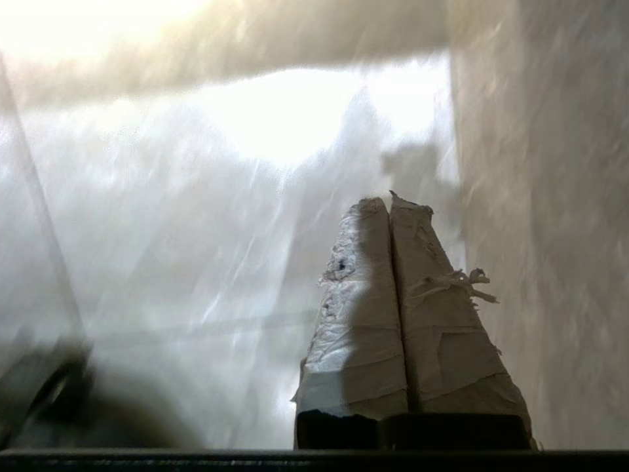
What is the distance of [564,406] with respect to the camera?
31.6 cm

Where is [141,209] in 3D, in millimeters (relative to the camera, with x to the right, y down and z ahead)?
(-236, -36, 606)

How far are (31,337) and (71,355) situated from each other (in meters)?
0.067

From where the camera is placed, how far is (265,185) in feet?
1.916

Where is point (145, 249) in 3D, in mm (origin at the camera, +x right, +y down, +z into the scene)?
(-236, 19, 618)

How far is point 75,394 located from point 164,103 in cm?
42.5

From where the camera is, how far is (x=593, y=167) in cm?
23.4

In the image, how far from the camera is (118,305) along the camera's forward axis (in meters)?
0.639

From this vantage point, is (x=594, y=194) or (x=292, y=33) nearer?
(x=594, y=194)

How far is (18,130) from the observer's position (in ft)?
1.951

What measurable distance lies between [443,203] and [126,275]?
459mm

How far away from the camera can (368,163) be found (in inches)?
22.25

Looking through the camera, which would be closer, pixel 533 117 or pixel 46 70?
pixel 533 117

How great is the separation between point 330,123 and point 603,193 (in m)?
0.381

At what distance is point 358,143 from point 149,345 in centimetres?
42.6

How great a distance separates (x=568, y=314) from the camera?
0.289 m

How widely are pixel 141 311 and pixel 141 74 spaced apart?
0.329 m

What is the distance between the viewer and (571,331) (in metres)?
0.288

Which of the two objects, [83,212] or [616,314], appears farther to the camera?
[83,212]

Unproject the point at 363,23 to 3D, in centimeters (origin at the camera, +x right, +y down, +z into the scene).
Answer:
(6.3, -26.8, 53.1)

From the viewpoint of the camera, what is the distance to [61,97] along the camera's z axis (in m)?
0.581
